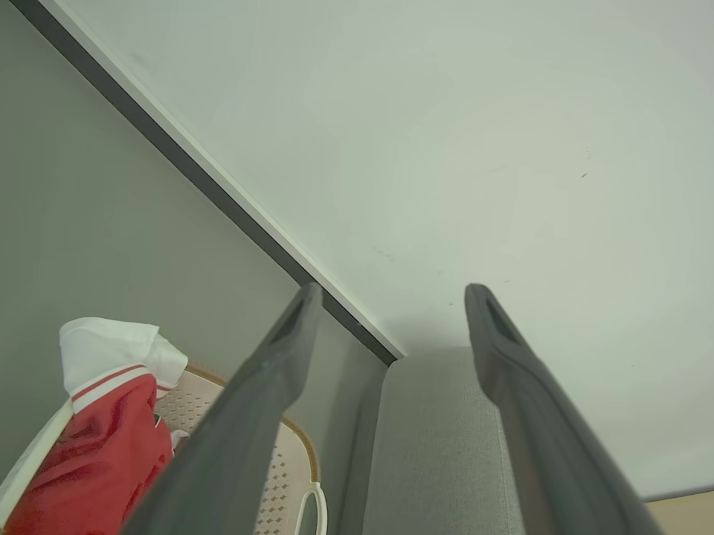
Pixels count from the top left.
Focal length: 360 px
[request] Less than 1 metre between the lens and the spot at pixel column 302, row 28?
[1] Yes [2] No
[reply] 1
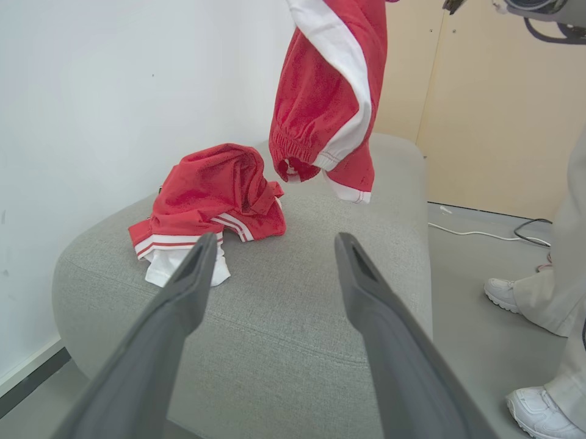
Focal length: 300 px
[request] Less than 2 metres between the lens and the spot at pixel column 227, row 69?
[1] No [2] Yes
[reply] 2
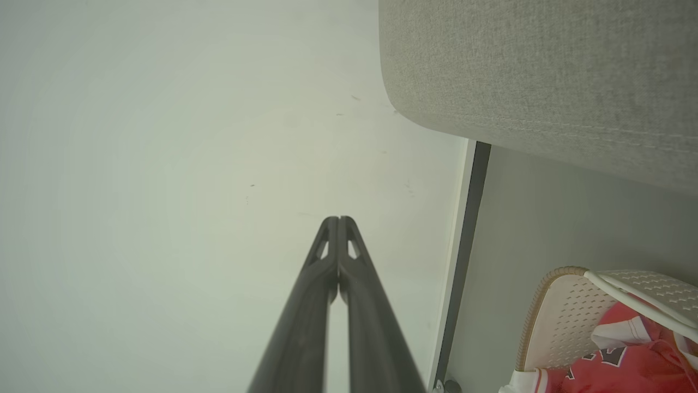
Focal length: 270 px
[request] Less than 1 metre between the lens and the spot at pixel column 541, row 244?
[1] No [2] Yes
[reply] 2
